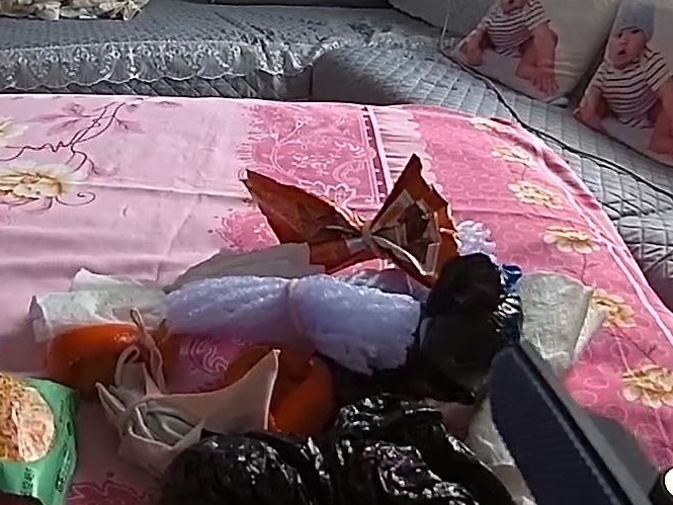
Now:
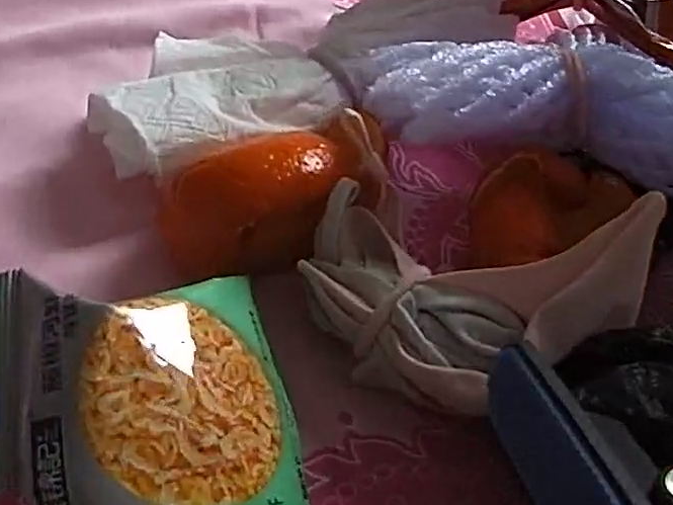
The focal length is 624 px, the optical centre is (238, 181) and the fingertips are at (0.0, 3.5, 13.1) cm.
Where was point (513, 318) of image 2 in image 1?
[193, 419]
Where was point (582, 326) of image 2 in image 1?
[224, 424]
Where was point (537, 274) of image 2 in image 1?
[213, 398]
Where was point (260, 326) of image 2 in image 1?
[67, 409]
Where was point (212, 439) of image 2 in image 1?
[8, 432]
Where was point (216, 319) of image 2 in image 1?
[38, 394]
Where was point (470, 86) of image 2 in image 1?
[203, 298]
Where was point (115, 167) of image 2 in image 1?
[35, 336]
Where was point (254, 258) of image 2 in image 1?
[83, 383]
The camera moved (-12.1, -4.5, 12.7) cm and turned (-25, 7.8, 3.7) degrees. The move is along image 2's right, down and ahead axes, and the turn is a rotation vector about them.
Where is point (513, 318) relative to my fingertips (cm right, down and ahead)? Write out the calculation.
In image 1: (193, 419)
Lens distortion: significant, but it mostly cancels in the depth
Corrected for the turn = (193, 419) rotated by (25, -7.8, -3.7) degrees = (117, 142)
Parallax in x = 117 - 513 = -396 px
Pixels from centre = 117 - 238 = -121 px
Depth = (focal length × move right - pixels from centre × move ahead) / parallax = (624 × (-12.1) - (-121) × 12.7) / (-396) = (-7550.4 - (-1536.7)) / (-396) = -6013.7 / (-396) = 15.2 cm
Right of the camera ≈ 7.3 cm
Down from the camera ≈ 3.6 cm
From the fingertips = (right, down, depth) - fingertips = (7.3, 3.6, 15.2) - (0.0, 3.5, 13.1) = (7.3, 0.1, 2.1) cm
Would the fingertips close on that exact spot? no
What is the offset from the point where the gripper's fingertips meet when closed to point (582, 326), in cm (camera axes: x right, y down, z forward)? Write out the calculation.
In image 1: (224, 424)
Lens distortion: too large to triangulate
Depth ≈ 13.4 cm
Right of the camera ≈ 8.5 cm
Down from the camera ≈ 3.6 cm
From the fingertips = (right, down, depth) - fingertips = (8.5, 3.6, 13.4) - (0.0, 3.5, 13.1) = (8.5, 0.1, 0.3) cm
Would the fingertips close on that exact spot? no
